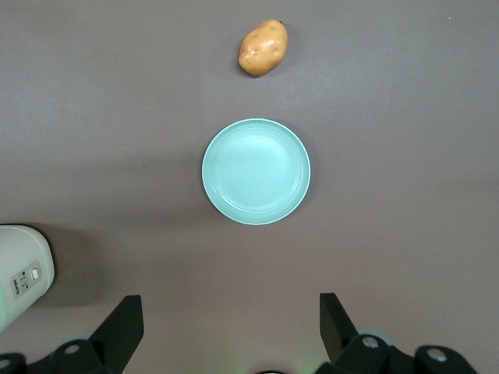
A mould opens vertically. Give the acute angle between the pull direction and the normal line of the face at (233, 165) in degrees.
2 degrees
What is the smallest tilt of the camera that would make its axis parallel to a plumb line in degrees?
13 degrees
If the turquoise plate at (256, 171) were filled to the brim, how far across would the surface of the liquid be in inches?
7.2 inches
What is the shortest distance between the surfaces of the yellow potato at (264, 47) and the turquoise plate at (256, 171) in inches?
2.9 inches
